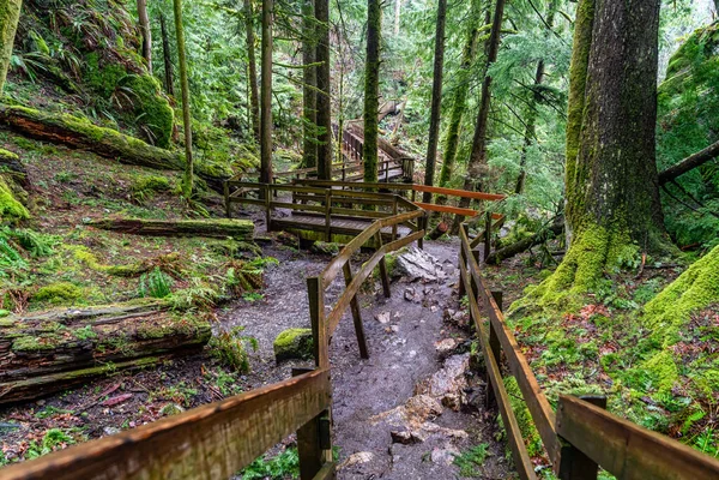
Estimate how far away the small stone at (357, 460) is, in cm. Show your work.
Edge pixels: (336, 465), (374, 458)
Physical size ~ 33.2 cm
Size in the image = sqrt((374 - 336)**2 + (465 - 458)**2) = 39 px
Focal length ~ 400 px
Depth = focal length * physical size / size in the image = 400 * 33.2 / 39 = 340.5 cm
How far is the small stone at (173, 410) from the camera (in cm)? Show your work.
Edge pixels: (159, 411), (182, 407)
Physical size ~ 23.0 cm
Size in the image = sqrt((182 - 159)**2 + (411 - 407)**2) = 23 px
Depth = focal length * physical size / size in the image = 400 * 23.0 / 23 = 400.0 cm
